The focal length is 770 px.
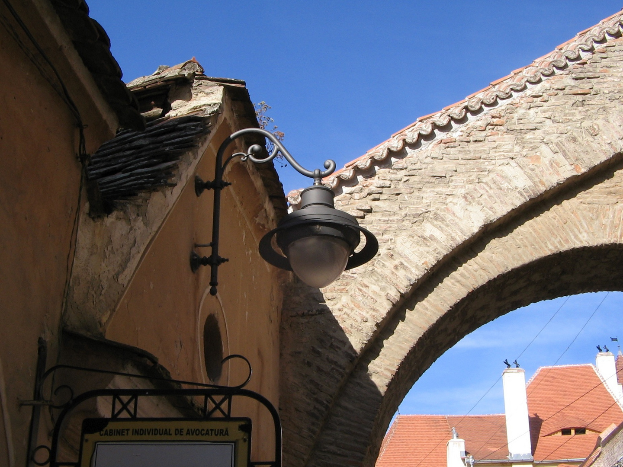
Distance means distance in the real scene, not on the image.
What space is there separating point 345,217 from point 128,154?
3.73 ft

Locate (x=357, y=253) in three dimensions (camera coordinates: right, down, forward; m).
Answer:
(0.23, 0.10, 3.82)

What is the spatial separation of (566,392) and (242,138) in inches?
962

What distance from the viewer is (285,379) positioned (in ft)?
21.6

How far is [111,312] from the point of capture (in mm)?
2973

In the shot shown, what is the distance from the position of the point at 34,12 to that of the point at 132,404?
5.15 feet

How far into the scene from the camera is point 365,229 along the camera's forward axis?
352cm

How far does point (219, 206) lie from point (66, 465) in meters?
2.32

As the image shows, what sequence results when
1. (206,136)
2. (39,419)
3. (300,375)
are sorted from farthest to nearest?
1. (300,375)
2. (206,136)
3. (39,419)

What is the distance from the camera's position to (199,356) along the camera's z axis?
4.32 metres

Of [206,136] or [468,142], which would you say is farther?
[468,142]

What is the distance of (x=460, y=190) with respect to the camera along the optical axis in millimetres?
6922

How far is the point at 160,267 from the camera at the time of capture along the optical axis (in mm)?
3727

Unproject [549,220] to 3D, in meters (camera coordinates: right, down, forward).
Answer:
(2.14, -0.12, 6.94)

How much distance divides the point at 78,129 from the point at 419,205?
432 centimetres

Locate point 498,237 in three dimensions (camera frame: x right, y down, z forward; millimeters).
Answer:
(1657, 33, 6863)

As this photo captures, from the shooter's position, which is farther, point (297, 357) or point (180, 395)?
point (297, 357)

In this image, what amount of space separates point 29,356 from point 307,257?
55.0 inches

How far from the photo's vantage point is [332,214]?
11.4ft

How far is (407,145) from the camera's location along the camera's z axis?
7.20 meters

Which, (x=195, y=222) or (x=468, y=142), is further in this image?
(x=468, y=142)

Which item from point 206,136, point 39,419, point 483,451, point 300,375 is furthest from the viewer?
point 483,451

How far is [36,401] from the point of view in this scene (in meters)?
2.41
